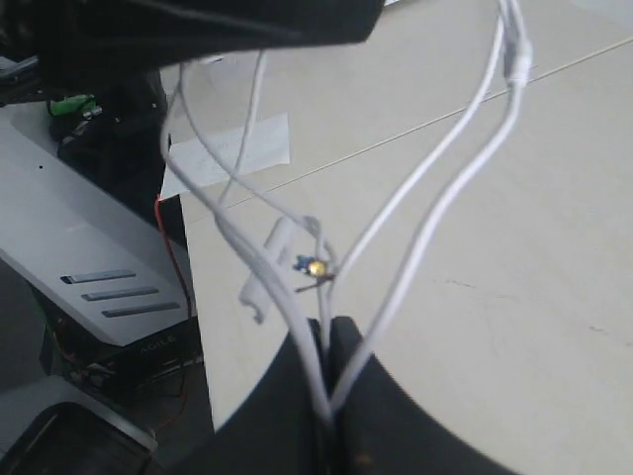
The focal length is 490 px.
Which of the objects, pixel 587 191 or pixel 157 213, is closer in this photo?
pixel 587 191

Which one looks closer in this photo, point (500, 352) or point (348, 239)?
point (500, 352)

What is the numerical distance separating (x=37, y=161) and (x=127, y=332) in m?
0.517

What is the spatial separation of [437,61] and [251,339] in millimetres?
547

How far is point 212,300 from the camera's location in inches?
22.23

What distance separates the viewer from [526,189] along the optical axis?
560 millimetres

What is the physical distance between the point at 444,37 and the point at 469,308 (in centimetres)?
55.5

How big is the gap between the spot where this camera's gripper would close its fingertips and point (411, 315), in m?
0.380

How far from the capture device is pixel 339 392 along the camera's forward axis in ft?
0.284

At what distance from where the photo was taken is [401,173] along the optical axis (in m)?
0.632

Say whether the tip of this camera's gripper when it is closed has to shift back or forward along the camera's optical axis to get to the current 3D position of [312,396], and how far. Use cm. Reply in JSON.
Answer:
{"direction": "back", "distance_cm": 3.2}

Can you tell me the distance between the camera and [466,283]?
492 millimetres

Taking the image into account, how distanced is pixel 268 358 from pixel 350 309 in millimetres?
97

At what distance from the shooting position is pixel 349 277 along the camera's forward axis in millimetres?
537

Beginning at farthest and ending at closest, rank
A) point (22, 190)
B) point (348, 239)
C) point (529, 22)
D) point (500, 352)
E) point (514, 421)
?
point (22, 190) > point (529, 22) > point (348, 239) > point (500, 352) > point (514, 421)

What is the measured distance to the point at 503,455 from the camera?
0.377m

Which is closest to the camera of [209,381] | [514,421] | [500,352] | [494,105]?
[514,421]

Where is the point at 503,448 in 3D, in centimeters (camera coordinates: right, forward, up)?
(14.6, 38.1, -17.8)

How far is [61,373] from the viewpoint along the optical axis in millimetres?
1391

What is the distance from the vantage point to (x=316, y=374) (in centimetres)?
9.3

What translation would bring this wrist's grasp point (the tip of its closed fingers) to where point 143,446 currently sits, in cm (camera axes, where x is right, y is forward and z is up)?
(-10.3, 17.1, -10.1)

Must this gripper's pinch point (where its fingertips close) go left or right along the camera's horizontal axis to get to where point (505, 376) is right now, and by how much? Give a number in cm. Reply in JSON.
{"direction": "right", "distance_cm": 16.1}

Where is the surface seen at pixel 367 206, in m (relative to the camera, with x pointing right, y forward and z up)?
(0.066, 0.607, 0.015)

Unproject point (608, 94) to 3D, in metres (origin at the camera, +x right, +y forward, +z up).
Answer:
(0.379, 0.635, 0.159)

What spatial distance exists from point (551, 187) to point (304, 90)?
449mm

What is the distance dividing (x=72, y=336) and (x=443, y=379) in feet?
3.942
